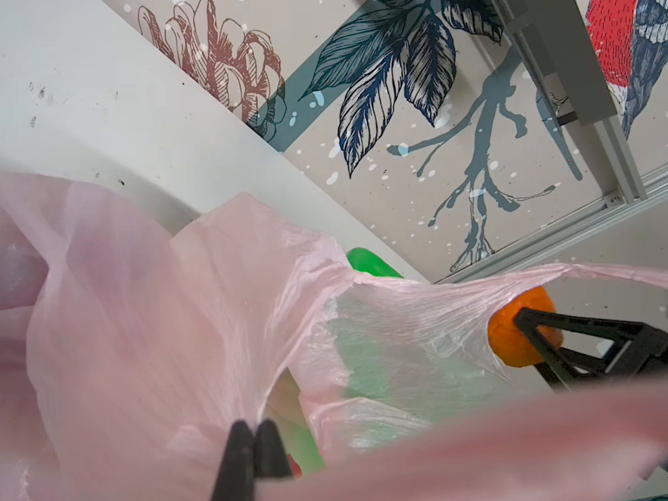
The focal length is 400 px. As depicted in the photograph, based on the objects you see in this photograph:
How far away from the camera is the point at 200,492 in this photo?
14.1 cm

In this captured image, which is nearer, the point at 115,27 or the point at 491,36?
the point at 115,27

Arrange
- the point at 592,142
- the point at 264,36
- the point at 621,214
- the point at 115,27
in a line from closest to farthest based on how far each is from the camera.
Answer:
the point at 115,27 → the point at 264,36 → the point at 592,142 → the point at 621,214

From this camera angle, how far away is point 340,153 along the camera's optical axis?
72.9cm

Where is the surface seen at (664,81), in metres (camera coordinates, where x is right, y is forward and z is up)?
(0.520, 0.757, 0.260)

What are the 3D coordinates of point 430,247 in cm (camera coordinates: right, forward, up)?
(20.2, 97.2, 1.1)

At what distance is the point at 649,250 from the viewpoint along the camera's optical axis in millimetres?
878

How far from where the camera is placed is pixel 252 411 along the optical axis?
183 mm

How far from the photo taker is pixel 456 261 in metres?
1.023

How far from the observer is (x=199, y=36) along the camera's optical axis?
51.8 cm

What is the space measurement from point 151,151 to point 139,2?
226mm

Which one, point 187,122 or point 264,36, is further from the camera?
point 264,36

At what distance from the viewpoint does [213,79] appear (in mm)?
566

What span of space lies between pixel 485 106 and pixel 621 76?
0.671 ft

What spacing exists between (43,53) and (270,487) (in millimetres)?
412

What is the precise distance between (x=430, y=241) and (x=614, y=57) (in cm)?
42.4

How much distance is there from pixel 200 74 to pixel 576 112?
493mm

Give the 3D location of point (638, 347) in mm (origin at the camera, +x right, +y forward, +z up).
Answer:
(197, 327, -58)

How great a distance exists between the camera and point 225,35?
0.528 metres

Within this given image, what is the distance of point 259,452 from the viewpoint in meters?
0.085

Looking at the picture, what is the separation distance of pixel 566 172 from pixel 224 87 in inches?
26.50

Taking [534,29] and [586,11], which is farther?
[586,11]

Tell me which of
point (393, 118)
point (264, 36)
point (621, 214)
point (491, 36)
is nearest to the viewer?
point (264, 36)
